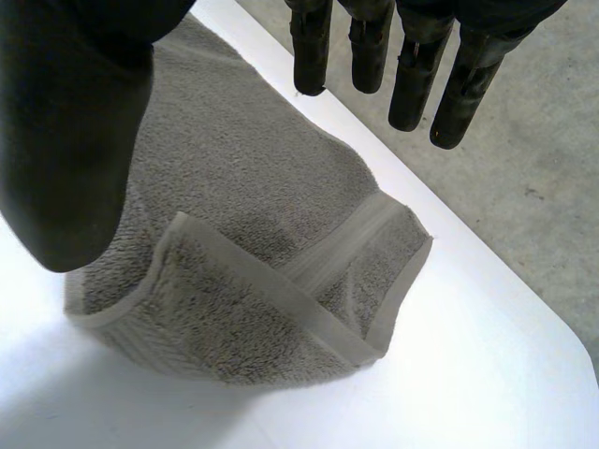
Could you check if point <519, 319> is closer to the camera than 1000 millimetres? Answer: Yes.
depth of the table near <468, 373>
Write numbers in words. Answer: Three hundred forty-three millimetres.
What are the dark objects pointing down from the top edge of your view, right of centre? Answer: They are the black fingers of a robotic hand.
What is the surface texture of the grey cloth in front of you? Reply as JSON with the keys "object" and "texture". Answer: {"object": "grey cloth", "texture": "fuzzy terry loops with smoother flat bands near the edges"}
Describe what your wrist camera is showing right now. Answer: A grey towel lies partly folded over on a white surface with a rounded corner. Dark robotic fingers reach in from the top and the left of the view. Beyond the edge of the white surface there is a plain, mottled grey area.
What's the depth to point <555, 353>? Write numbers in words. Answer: Four hundred ninety-two millimetres.
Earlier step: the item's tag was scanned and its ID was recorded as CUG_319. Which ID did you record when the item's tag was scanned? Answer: The recorded ID was CUG_319.
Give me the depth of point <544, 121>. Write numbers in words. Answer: Five hundred forty-two millimetres.
